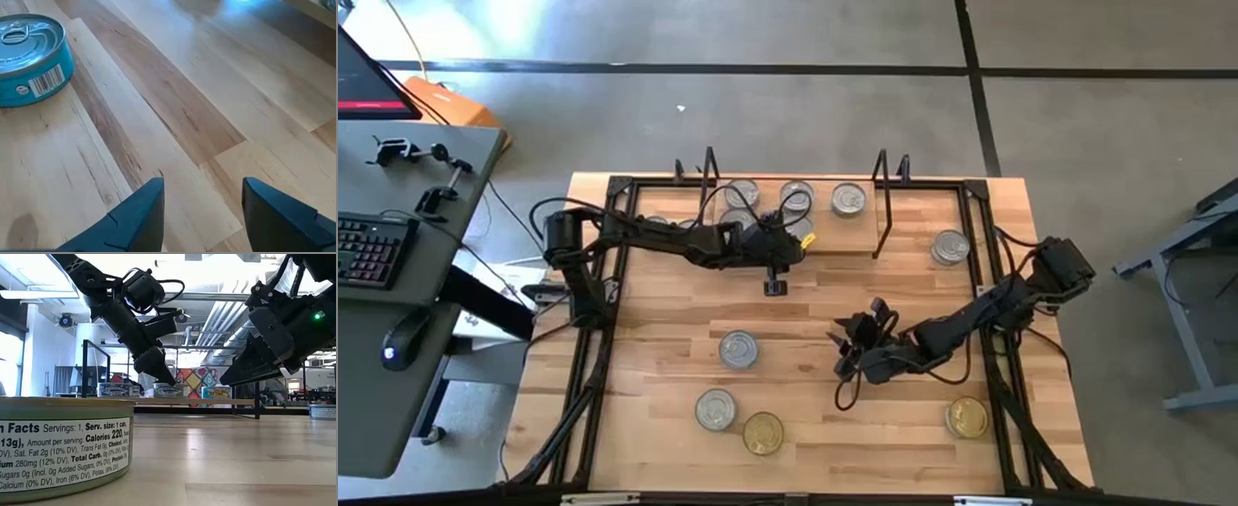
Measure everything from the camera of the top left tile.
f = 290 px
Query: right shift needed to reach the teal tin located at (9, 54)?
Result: no
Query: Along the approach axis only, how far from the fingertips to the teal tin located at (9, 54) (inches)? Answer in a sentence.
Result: Moving straight along its axis, the tool tip reaches the level of the teal tin located at (9, 54) after 5 inches.
